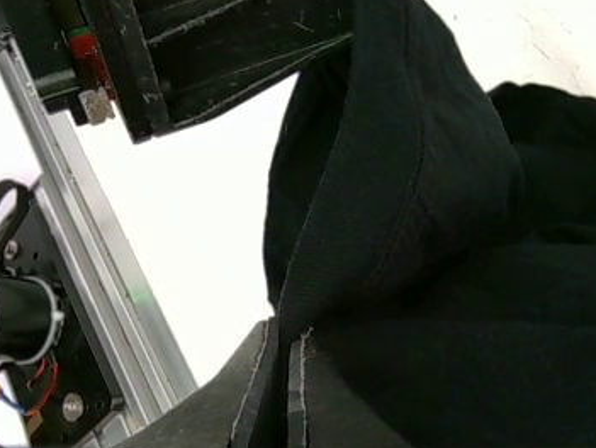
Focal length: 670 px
The surface at (46, 262) appears at a camera distance of 52 cm.
Of the surface at (194, 114) and the surface at (528, 117), nearest the camera position is the surface at (194, 114).
Judging by eye, the surface at (535, 201) is 31 cm from the camera.
The surface at (131, 340) lies at roughly 48 cm from the camera.
The actual distance between the surface at (194, 114) and the surface at (528, 117) is close to 22 cm.
Between the surface at (359, 196) and the surface at (17, 61), the one more in the foreground is the surface at (359, 196).
Straight-line distance, the surface at (359, 196) to the surface at (17, 61): 55 cm.
